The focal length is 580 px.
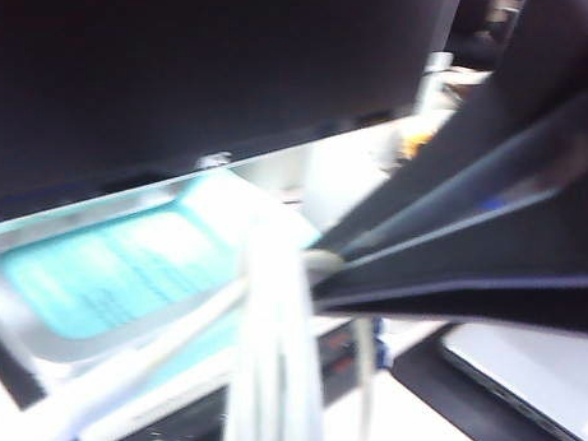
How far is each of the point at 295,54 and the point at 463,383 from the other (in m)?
0.325

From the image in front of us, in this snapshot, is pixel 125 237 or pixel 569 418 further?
pixel 569 418

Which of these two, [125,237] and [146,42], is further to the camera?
[125,237]

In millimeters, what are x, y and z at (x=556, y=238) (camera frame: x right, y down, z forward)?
(43, 3, 98)

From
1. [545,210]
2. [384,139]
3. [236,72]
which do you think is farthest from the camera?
[384,139]

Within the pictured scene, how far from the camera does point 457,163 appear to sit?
11.3 centimetres

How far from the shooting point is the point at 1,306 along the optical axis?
34.3 cm

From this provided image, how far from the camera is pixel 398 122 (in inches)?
23.07

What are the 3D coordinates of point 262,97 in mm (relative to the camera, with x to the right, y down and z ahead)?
(-21, -82, 389)

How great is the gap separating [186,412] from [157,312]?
0.068 metres

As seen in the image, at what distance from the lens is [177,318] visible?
1.214ft

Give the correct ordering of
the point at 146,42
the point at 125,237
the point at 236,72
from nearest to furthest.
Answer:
the point at 146,42 → the point at 236,72 → the point at 125,237

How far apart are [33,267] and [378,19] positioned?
305 millimetres

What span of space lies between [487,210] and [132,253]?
0.337 meters

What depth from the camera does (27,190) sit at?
0.290m

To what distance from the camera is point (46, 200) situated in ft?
0.991

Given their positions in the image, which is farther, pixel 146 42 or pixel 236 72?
pixel 236 72

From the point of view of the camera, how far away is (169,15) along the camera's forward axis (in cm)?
30.1

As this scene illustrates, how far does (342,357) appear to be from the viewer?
18.56 inches

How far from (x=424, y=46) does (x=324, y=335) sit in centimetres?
26.1

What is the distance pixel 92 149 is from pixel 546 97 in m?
0.253

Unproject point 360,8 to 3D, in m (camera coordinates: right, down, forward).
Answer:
(0.046, -0.149, 0.419)

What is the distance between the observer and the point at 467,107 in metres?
0.116
